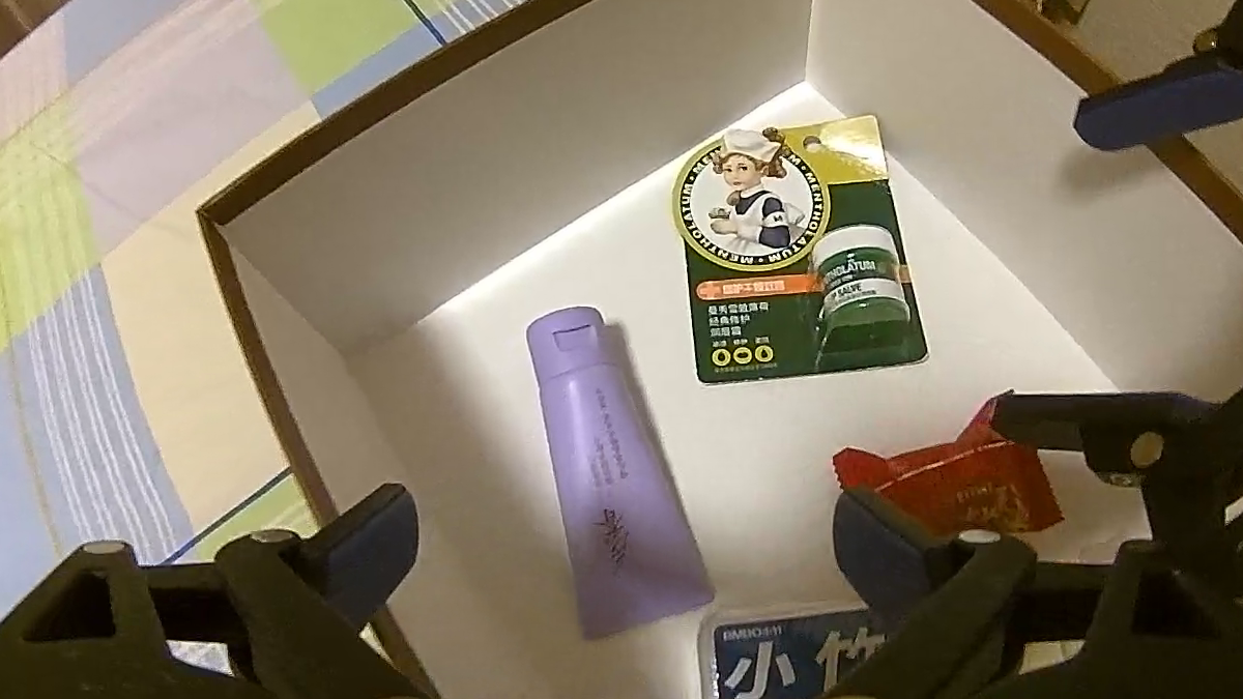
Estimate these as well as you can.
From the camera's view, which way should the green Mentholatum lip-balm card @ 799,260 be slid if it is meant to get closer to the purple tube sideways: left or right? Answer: Left
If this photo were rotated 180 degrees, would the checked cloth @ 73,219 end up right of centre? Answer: Yes
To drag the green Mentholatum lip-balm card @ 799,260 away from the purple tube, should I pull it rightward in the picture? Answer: Yes
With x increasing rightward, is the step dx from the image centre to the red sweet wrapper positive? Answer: Yes
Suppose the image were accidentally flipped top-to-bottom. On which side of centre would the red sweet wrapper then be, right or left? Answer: Right
